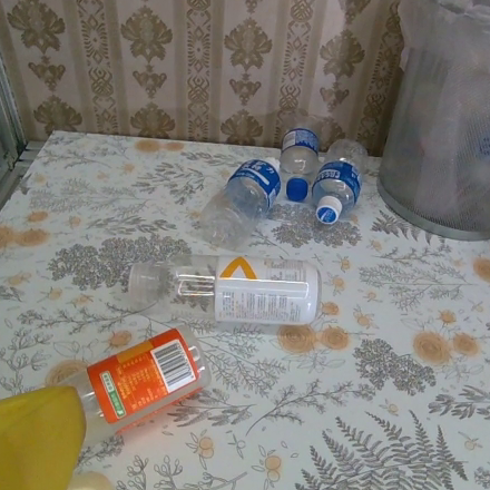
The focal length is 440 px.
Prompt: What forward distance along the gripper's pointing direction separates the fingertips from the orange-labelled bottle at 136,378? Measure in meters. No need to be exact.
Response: 0.18 m.

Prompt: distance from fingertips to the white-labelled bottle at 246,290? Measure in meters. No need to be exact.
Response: 0.32 m.

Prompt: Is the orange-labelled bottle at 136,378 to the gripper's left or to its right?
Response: Left.

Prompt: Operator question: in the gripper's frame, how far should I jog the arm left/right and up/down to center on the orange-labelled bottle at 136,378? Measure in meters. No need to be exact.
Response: Left 0.12 m, down 0.17 m.

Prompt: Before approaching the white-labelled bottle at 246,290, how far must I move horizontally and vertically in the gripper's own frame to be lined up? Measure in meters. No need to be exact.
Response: Left 0.04 m, down 0.15 m.

